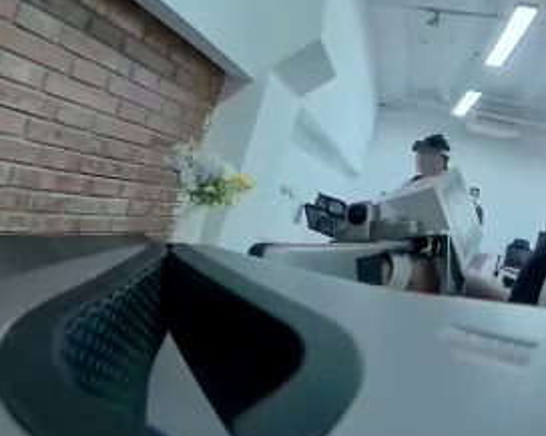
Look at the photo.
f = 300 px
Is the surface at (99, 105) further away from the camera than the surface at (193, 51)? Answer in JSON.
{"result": false}
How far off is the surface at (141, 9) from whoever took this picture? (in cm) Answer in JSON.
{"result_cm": 62.2}
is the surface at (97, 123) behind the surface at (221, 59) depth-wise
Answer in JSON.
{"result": false}
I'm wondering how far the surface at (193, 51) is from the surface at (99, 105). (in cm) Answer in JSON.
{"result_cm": 41.6}
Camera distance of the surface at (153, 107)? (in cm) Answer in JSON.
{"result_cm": 83.1}
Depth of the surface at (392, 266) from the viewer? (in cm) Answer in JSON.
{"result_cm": 22.1}
